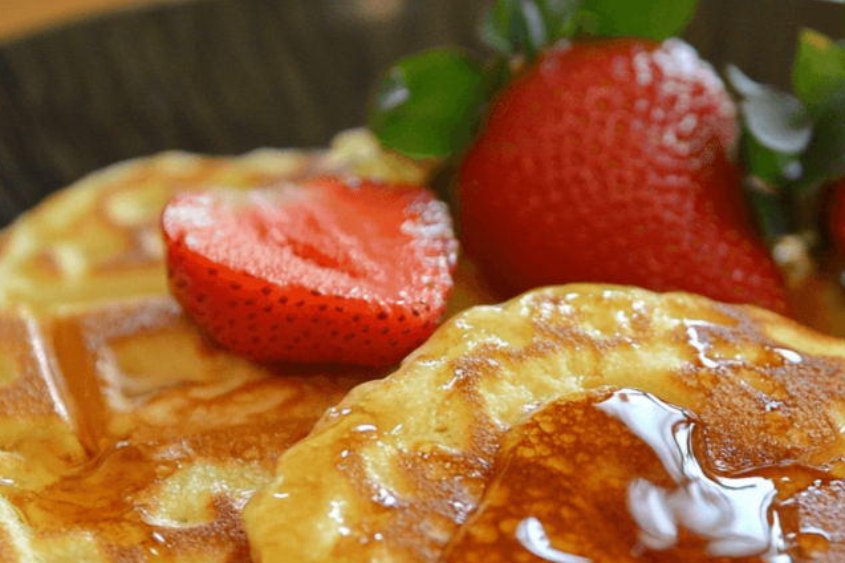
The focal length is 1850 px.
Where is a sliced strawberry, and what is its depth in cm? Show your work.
Location: (312, 270)
Edge pixels: (169, 263), (451, 275)
Apparent size = √((451 - 169)² + (275 - 263)²) = 282 px
Physical size ≈ 3.1 cm
Depth = focal length × physical size / apparent size = 1850 × 3.1 / 282 = 20.3 cm
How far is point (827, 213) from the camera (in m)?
0.221
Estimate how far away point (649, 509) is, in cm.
17.3
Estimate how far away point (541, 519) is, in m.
0.171
